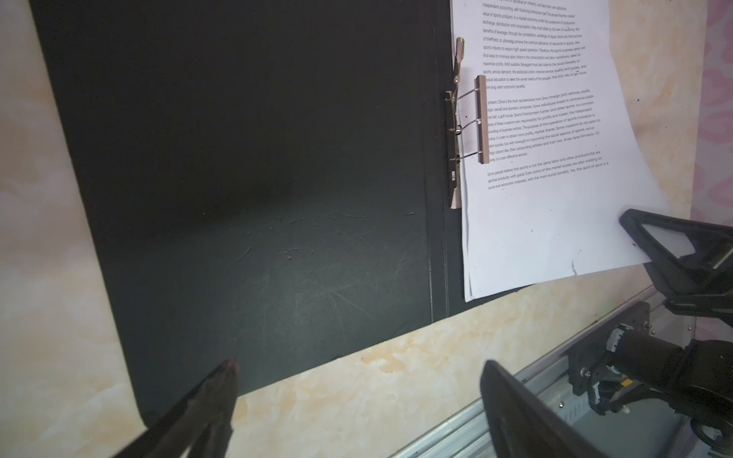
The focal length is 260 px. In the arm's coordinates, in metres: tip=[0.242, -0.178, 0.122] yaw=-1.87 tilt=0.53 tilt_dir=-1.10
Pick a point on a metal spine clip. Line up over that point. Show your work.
Metal spine clip: at (454, 128)
Where the gripper would land: (299, 285)
Offset right in the picture: about 0.141 m
Offset up in the picture: about 0.120 m
Picture right, in the arm's axes = (cos(yaw), sin(yaw)) = (cos(-1.87), sin(-1.87)) = (-0.295, -0.956)
Picture up, in the arm's axes = (-sin(yaw), cos(yaw)) = (0.956, -0.295)
Move = offset right * picture right + offset up * picture up = 0.141 * (-0.295, -0.956) + 0.120 * (0.956, -0.295) = (0.073, -0.170) m
Goal = tip + move = (0.242, -0.178) + (0.073, -0.170) = (0.315, -0.348) m
Length of the move = sqrt(0.073^2 + (-0.170)^2) = 0.185 m
Lined up to begin with (within 0.02 m)? 0.185 >= 0.02, so no
